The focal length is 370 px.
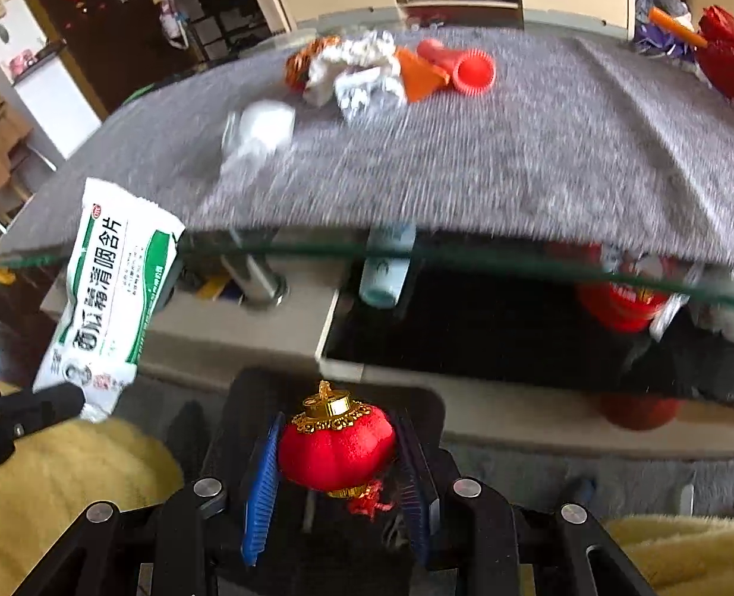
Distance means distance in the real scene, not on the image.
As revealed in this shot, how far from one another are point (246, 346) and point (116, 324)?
0.207 meters

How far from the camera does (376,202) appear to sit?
0.179 m

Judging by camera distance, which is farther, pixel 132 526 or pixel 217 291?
pixel 217 291

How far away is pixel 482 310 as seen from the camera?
33.1 cm

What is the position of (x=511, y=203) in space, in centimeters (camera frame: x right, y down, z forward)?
(7.0, -4.7, 16.5)

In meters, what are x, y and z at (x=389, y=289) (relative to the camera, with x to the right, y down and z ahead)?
(0.020, -0.008, 0.326)

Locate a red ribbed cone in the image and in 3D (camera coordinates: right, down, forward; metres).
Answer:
(471, 67), at (0.081, -0.175, 0.229)

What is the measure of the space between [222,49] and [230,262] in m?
2.174

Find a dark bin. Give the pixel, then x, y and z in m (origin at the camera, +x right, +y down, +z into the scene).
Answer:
(334, 563), at (-0.020, 0.191, 0.214)

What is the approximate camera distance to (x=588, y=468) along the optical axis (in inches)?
15.52

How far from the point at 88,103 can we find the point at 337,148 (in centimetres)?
192.6

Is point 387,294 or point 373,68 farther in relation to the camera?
point 387,294

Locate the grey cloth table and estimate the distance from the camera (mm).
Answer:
[572, 147], 187 mm

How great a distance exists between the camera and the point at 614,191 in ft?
0.524

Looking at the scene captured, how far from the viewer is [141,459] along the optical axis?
315 millimetres

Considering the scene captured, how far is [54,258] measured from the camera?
261 millimetres

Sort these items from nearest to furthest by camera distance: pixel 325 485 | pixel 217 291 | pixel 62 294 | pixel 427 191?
1. pixel 325 485
2. pixel 427 191
3. pixel 217 291
4. pixel 62 294

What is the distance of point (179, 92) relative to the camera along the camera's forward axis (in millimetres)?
448

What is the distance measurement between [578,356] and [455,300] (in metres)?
0.129

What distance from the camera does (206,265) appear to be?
1.345 ft

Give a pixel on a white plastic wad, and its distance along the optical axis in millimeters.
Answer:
[262,129], 211 millimeters

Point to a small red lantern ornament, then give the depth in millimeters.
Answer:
[337, 453], 93 millimeters
